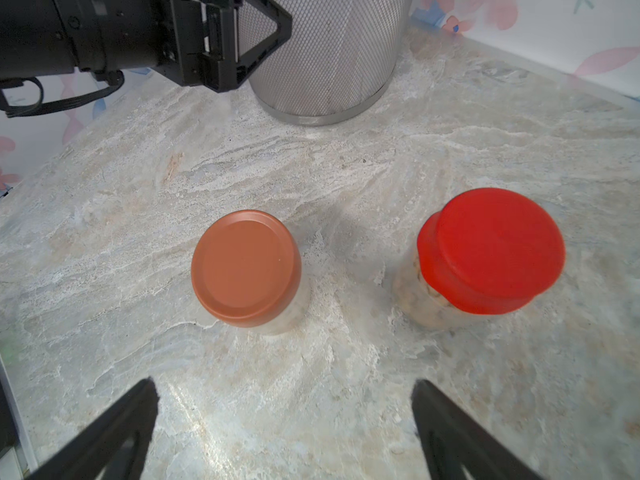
If the jar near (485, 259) were moved to the opposite side of the gripper, would it then be to the left of the gripper from the camera's view?
Yes

Working left-to-right across the frame, which of the brown lid and the jar gets handled last, the brown lid or the jar?
The jar

